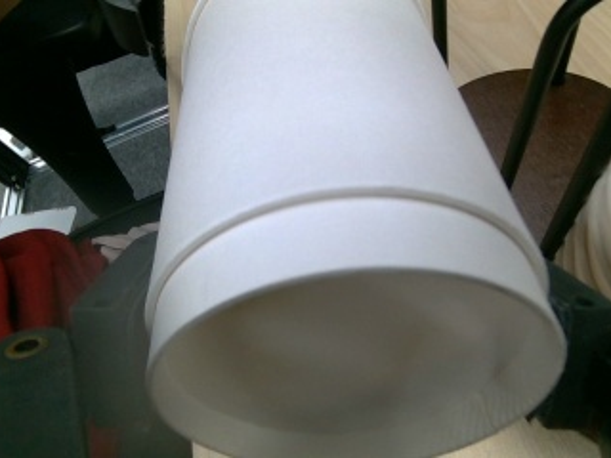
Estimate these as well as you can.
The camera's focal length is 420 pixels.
Q1. Which is more close to camera, pixel (111, 189) or pixel (102, 90)?
A1. pixel (111, 189)

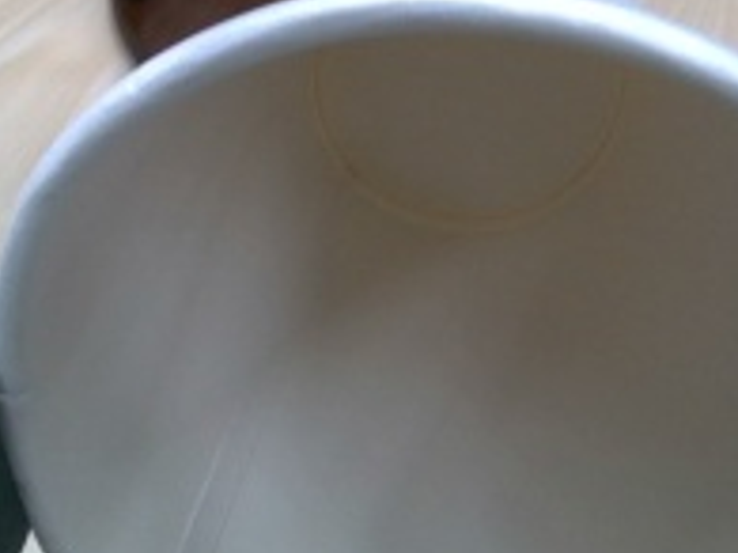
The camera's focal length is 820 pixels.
Q2. Which is more close to camera, pixel (39, 138) or pixel (384, 543)?
A2. pixel (384, 543)

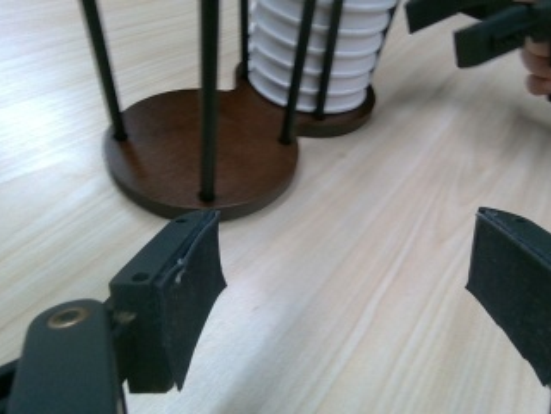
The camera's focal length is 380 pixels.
Q3. Which is more close to camera, pixel (123, 59) or pixel (266, 213)?
A3. pixel (266, 213)

